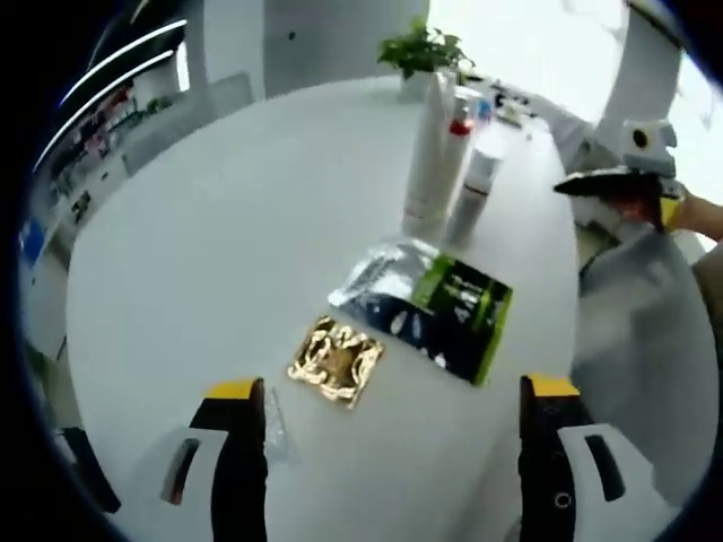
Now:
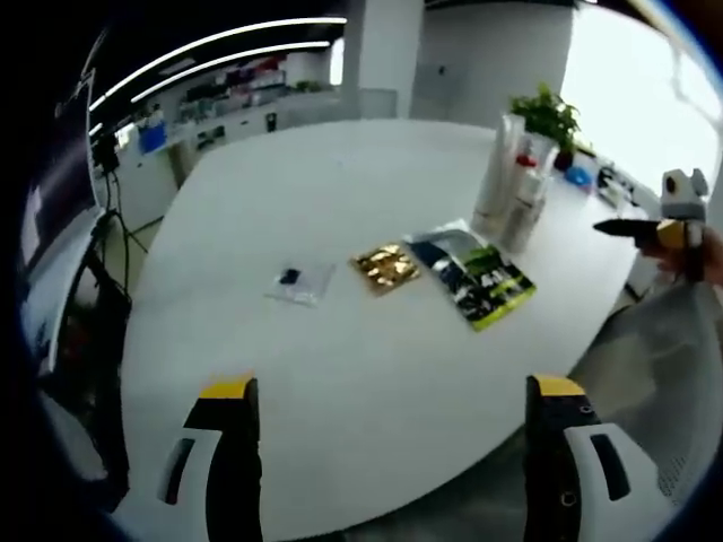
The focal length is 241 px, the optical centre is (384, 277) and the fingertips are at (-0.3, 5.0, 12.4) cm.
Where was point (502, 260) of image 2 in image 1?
[463, 269]
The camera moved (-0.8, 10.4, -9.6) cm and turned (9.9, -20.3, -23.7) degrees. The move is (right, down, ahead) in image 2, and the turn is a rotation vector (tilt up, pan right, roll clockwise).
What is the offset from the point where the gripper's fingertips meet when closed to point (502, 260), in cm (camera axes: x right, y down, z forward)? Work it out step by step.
Same point in image 1: (463, 269)
Lens distortion: small
With the camera's turn undone = (463, 269) rotated by (-9.9, 20.3, 23.7) degrees = (562, 374)
Disparity in y = 374 − 260 = 114 px
Pixels from centre = 374 − 277 = 97 px
Depth = (focal length × move down − pixels from centre × move ahead) ÷ disparity = (241 × 10.4 − 97 × (-9.6)) ÷ 114 = (2506.4 − (-931.2)) ÷ 114 = 3437.6 ÷ 114 = 30.2 cm
Right of the camera ≈ 16.1 cm
Down from the camera ≈ -2.4 cm
From the fingertips = (right, down, depth) − fingertips = (16.1, -2.4, 30.2) − (-0.3, 5.0, 12.4) = (16.4, -7.4, 17.8) cm
If I closed now, would that point be between the fingertips? no
